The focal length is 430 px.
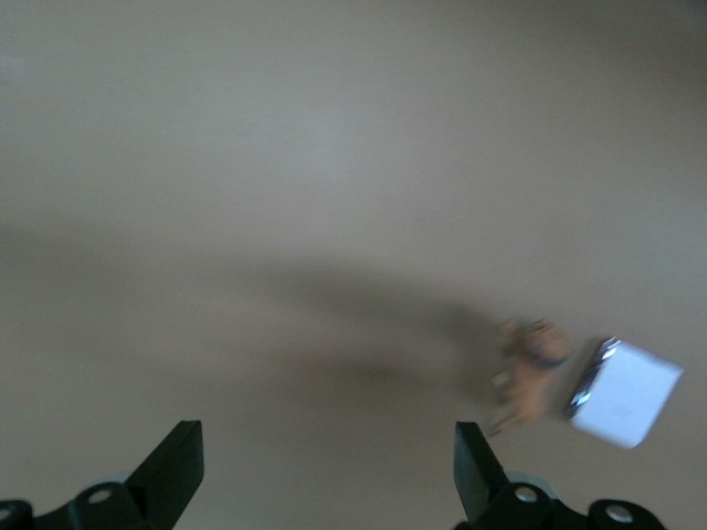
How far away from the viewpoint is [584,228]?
1.256 ft

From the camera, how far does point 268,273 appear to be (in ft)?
1.258

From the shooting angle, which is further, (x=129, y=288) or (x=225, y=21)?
(x=129, y=288)

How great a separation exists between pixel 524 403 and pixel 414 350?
10.4cm

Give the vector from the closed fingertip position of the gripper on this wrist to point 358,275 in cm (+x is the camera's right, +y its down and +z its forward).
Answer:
(1.2, -5.7, 22.1)

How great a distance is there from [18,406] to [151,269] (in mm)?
186

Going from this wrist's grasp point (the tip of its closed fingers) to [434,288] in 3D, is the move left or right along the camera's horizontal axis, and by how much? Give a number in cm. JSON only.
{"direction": "right", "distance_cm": 8.1}

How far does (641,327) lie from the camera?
1.305 feet

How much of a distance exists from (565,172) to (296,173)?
0.773 ft

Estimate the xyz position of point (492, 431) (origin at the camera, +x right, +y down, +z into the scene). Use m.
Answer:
(0.130, 0.155, 0.410)

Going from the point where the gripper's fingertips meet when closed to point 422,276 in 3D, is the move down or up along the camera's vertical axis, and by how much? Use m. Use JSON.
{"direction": "up", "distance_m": 0.056}

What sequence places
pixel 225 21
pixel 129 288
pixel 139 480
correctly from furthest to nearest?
pixel 129 288 > pixel 225 21 > pixel 139 480

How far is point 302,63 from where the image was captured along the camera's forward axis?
0.357 meters

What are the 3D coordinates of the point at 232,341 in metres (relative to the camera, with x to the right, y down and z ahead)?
(-0.114, 0.066, 0.392)

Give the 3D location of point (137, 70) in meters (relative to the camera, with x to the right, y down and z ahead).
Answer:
(-0.184, -0.167, 0.356)

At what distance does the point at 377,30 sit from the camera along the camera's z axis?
1.163ft

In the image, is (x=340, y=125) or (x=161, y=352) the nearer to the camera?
(x=340, y=125)

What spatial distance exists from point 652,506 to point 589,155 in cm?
35.4

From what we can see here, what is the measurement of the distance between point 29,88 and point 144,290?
0.192 metres

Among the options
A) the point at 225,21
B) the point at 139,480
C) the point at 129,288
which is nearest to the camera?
the point at 139,480

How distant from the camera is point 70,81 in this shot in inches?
14.02

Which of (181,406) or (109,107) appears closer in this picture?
(109,107)

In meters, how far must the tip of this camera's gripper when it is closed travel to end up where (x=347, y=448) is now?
0.269

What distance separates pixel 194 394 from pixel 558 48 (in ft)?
1.460

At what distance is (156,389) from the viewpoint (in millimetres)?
397

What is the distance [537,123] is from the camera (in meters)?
0.368

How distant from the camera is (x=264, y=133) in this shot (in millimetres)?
365
